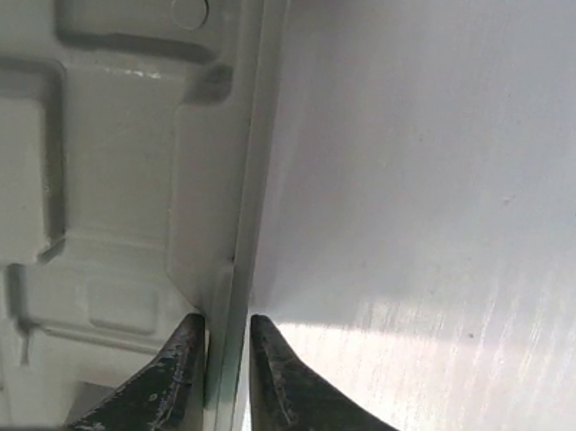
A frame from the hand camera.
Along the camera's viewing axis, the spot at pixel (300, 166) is 13.9 cm out.
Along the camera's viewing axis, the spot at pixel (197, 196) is 12.4 cm out.
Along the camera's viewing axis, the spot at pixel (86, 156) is 13.0 cm out.
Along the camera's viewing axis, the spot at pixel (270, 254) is 14.8 cm out.
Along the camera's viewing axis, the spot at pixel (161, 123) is 12.5 cm out.
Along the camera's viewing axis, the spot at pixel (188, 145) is 11.9 cm out.
